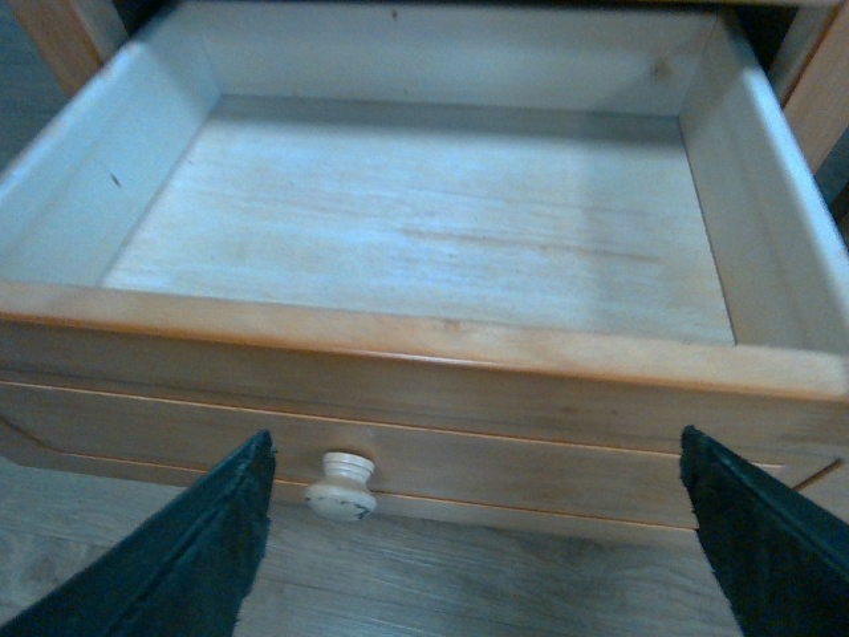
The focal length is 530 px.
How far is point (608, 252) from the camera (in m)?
0.291
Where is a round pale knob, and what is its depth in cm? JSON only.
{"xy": [340, 498], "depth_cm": 17.6}
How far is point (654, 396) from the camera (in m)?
0.131
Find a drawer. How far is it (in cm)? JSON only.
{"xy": [479, 239], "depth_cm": 30.2}
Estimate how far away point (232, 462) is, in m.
0.089
